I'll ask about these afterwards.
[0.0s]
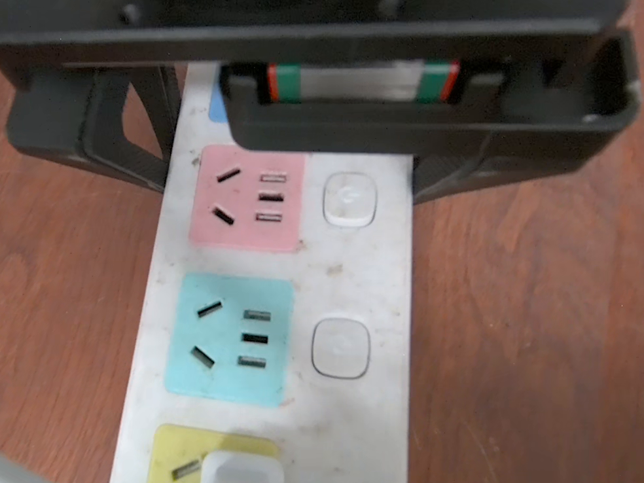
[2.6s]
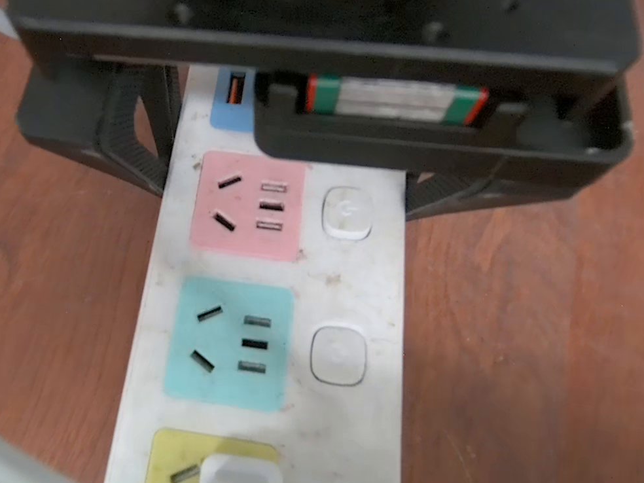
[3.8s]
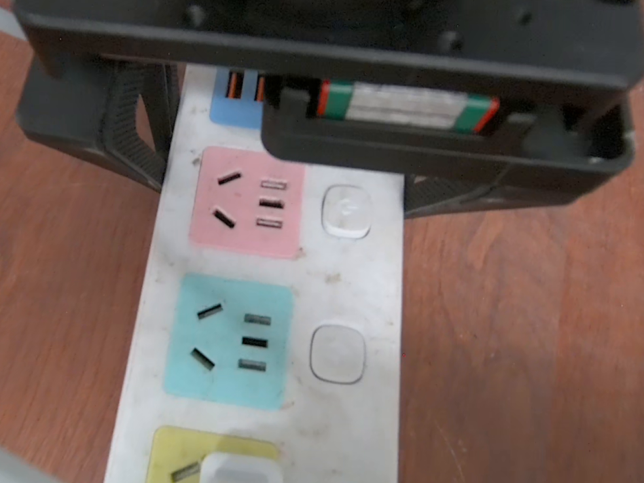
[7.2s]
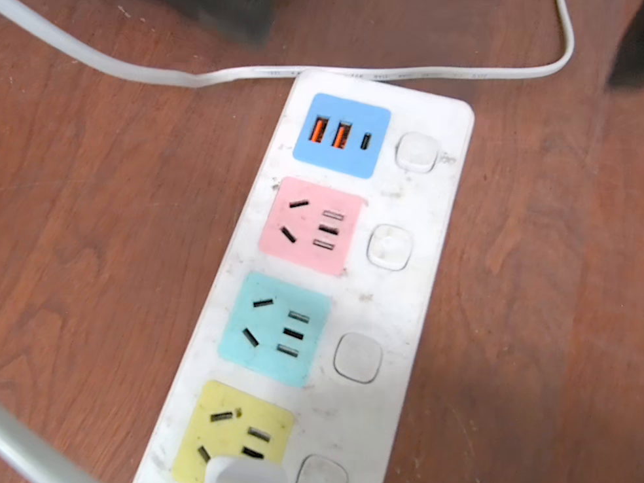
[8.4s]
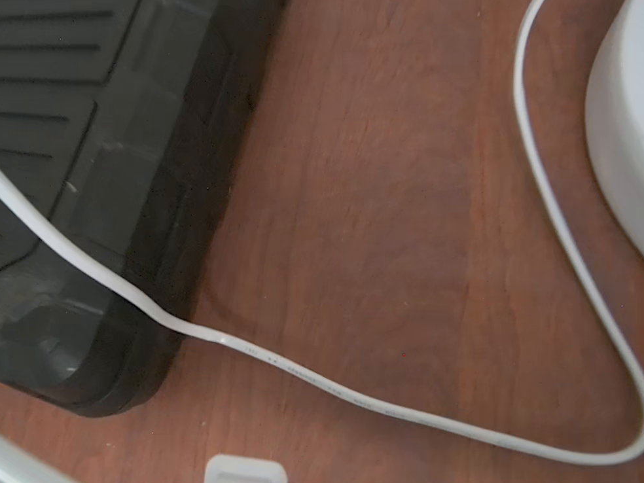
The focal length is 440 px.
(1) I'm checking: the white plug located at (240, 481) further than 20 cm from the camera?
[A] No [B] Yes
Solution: [A]
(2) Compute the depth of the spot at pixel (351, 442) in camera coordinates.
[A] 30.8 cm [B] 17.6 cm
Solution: [B]
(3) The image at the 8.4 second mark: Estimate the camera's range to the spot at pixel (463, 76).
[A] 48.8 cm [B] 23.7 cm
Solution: [B]
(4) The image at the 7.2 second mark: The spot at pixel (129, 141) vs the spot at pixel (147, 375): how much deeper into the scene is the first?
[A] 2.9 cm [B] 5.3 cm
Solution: [B]
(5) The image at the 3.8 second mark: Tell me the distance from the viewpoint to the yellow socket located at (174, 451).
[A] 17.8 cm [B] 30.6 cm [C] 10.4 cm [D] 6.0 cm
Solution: [C]
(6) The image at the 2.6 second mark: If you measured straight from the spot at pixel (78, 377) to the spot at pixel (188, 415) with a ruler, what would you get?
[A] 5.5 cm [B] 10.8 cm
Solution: [A]
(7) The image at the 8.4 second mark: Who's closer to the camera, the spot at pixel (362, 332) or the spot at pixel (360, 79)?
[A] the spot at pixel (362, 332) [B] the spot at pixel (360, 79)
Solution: [A]
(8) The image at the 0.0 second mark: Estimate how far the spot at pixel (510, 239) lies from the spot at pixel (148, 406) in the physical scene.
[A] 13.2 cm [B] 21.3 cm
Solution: [A]
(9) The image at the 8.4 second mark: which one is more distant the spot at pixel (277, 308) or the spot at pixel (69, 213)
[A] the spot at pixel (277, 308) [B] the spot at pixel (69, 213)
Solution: [A]
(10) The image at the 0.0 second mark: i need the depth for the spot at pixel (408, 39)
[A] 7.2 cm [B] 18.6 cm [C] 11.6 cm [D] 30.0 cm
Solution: [A]
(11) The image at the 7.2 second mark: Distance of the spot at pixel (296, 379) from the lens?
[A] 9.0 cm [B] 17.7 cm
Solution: [B]
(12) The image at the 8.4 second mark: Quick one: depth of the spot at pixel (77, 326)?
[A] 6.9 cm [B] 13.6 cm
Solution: [B]
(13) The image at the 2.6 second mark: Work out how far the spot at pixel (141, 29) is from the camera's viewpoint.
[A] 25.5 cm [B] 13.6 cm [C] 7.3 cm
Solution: [C]
